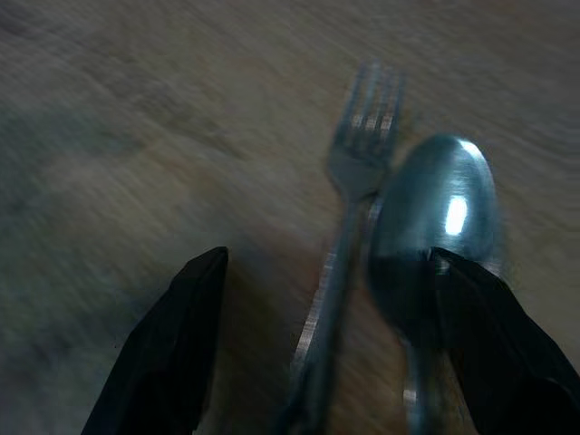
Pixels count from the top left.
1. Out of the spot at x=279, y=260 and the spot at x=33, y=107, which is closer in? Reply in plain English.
It looks like the spot at x=279, y=260 is nearer.
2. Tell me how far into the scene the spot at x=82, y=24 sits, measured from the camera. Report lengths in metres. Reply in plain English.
Around 0.160 metres.
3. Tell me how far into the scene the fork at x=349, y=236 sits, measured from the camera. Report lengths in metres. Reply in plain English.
Approximately 0.111 metres.
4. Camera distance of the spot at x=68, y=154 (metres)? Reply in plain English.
About 0.126 metres.
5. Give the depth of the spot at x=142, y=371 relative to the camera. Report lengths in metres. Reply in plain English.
The spot at x=142, y=371 sits about 0.062 metres away.
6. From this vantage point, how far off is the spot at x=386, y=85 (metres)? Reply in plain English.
I'd estimate 0.146 metres.
